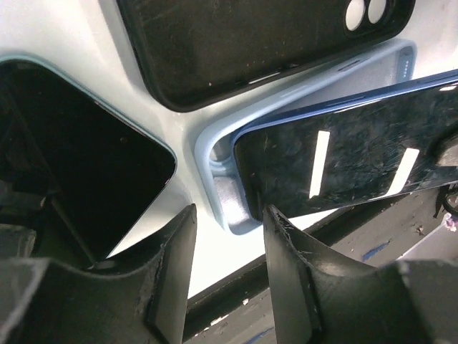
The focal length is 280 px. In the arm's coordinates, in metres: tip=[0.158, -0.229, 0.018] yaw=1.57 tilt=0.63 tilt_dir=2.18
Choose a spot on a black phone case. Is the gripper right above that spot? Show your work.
Black phone case: at (204, 51)
Where the gripper would land: (224, 203)
Offset right in the picture ≈ -0.007 m
Offset up in the picture ≈ 0.077 m
Picture right, in the arm's axes = (cos(yaw), sin(yaw)) = (cos(1.57), sin(1.57)) = (0.001, 1.000)
Picture up, in the arm's axes = (-sin(yaw), cos(yaw)) = (-1.000, 0.001)
Move = offset right * picture right + offset up * picture up = -0.007 * (0.001, 1.000) + 0.077 * (-1.000, 0.001) = (-0.077, -0.007) m
New position = tip + move = (0.158, -0.229) + (-0.077, -0.007) = (0.081, -0.236) m
Length of the move = sqrt((-0.077)^2 + (-0.007)^2) = 0.077 m
Lined up (within 0.02 m)? 0.077 >= 0.02, so no
